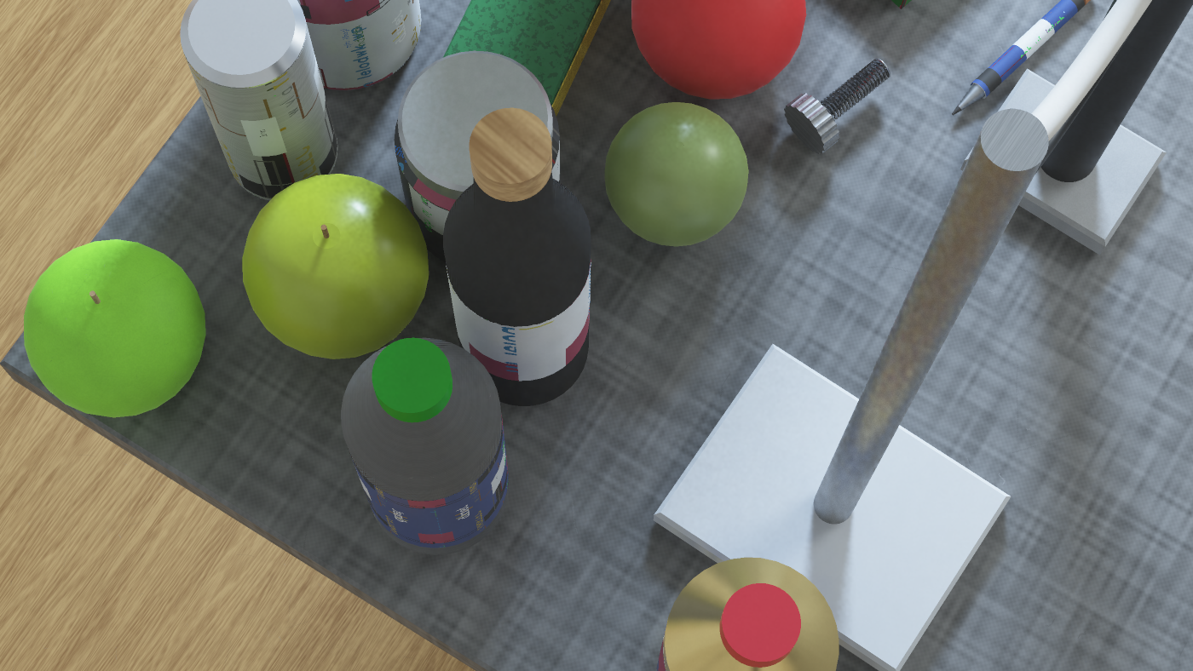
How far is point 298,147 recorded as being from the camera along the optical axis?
0.940 metres

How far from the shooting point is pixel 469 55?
0.910 m

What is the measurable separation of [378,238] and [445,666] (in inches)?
33.31

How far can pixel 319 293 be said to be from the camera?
90.3cm

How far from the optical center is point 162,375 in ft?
2.988

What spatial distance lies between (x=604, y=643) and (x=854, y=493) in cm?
13.6

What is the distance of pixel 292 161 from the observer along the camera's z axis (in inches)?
37.38

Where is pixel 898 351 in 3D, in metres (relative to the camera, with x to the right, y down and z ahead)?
(0.102, 0.005, 0.703)

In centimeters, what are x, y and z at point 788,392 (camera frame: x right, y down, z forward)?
(8.8, 2.6, 95.0)

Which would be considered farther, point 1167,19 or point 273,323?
point 273,323

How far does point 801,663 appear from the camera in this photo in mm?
806

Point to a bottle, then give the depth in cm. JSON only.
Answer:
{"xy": [750, 622], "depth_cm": 78.5}

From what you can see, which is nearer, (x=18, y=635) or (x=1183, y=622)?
(x=1183, y=622)

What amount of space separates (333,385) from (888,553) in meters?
0.266

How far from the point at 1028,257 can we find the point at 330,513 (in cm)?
35.0

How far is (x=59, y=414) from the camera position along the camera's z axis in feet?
5.775

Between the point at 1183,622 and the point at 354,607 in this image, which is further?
the point at 354,607

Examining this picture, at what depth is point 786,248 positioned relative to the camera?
0.988 metres
